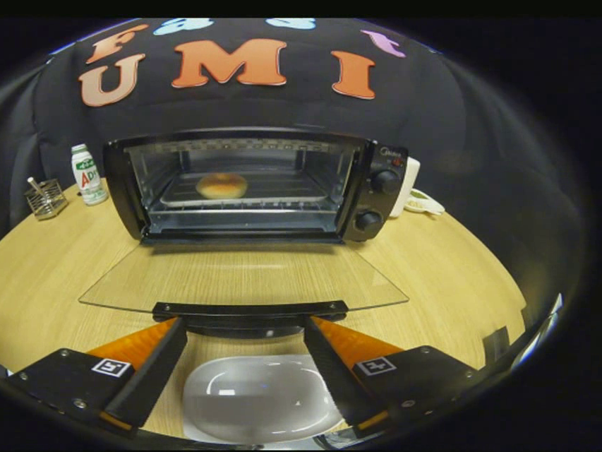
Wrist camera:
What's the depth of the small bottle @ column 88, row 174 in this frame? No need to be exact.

261 millimeters.

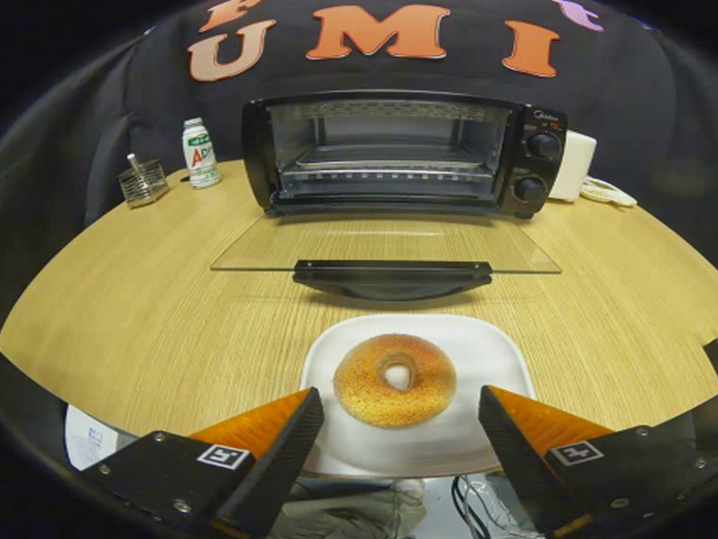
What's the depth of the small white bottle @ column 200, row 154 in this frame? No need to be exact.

459 millimeters.

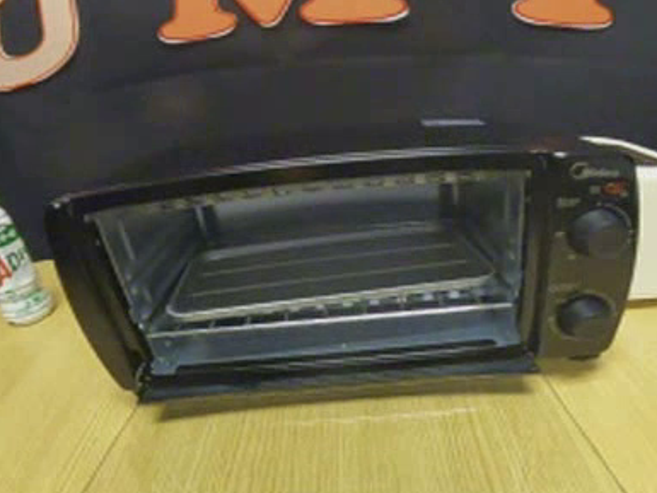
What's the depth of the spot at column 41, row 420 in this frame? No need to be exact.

351 millimeters.

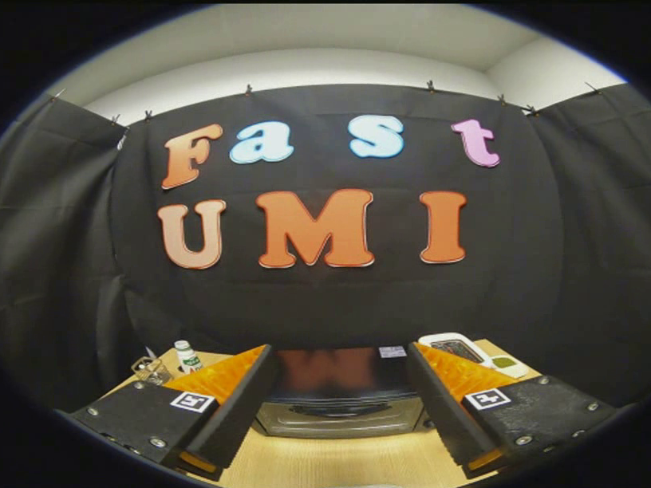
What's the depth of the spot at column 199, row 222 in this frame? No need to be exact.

844 millimeters.

